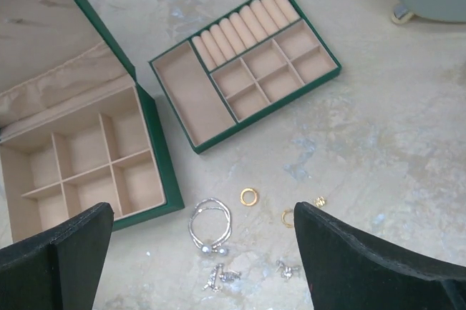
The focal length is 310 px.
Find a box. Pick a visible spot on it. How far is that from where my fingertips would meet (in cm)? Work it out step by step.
Where the fingertips would meet: at (202, 208), depth ≈ 15.0 cm
Box: at (257, 58), depth ≈ 43.1 cm
Ahead = object depth − fingertip depth = 43.1 − 15.0 = 28.1 cm
Right of the fingertips ≈ 7.4 cm
Down from the fingertips ≈ -17.9 cm
Total distance = √(ahead² + right² + down²) = √(28.1² + 7.4² + (-17.9)²) = 34.1 cm
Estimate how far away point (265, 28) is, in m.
0.42
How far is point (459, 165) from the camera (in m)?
0.36
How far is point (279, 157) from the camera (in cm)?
40.7
